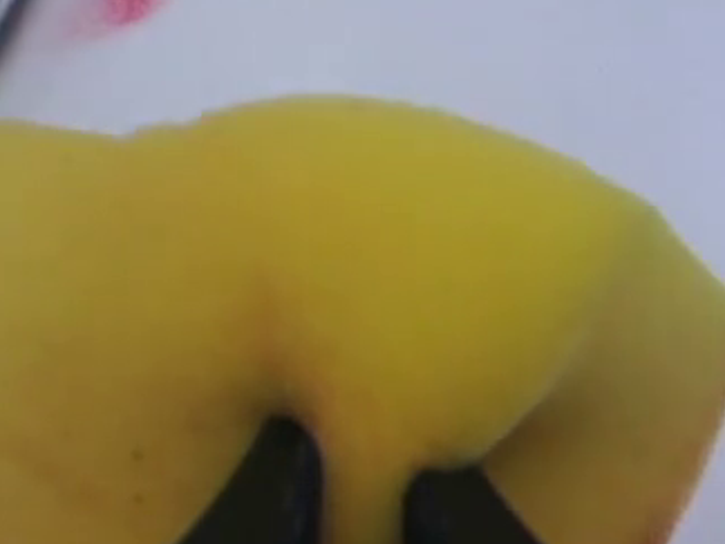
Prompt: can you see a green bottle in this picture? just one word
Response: no

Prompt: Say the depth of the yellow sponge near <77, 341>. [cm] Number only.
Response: 13.2

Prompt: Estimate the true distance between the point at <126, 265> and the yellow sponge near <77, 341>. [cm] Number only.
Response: 1.1

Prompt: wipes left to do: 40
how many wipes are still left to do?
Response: there are 40 wipes left to do.

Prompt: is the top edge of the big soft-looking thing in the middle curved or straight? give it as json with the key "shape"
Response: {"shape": "curved"}

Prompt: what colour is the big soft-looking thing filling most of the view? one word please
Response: yellow

